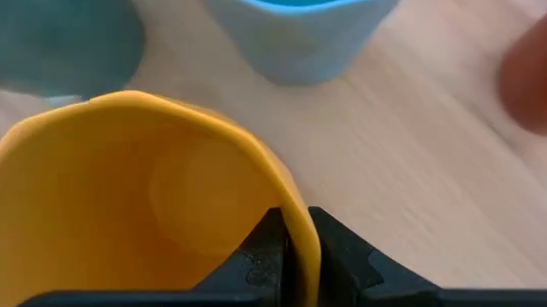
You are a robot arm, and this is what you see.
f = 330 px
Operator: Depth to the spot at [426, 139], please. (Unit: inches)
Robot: 8.4
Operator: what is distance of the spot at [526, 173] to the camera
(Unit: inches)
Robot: 7.9
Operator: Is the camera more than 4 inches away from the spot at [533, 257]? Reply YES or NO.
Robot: YES
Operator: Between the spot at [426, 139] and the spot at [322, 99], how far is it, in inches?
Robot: 2.8
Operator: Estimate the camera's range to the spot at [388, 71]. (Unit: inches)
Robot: 8.9
